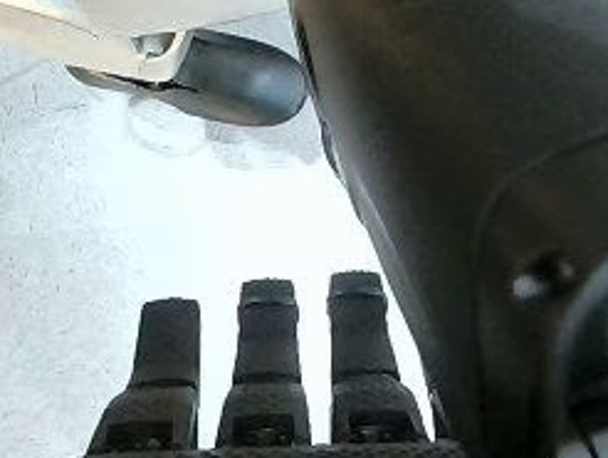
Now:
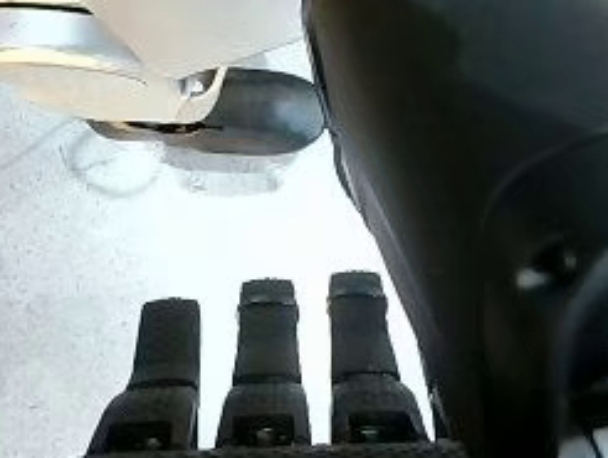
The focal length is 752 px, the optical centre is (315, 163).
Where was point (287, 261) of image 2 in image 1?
[244, 233]
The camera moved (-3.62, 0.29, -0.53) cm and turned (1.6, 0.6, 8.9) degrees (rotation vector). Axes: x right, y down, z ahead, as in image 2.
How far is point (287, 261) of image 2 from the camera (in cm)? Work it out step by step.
Match in image 1: (244, 233)
Lens distortion: small
Without the rotation = (244, 233) rotated by (-1.6, -0.6, -8.9) degrees = (249, 265)
Parallax in x = 249 - 287 = -38 px
Pixels from centre = 249 - 315 = -66 px
Depth = (focal length · move right - pixels from centre · move ahead) / parallax = (752 · (-3.62) - (-66) · (-0.53)) / (-38) = (-2722.24 - 34.98) / (-38) = -2757.22 / (-38) = 72.6 cm
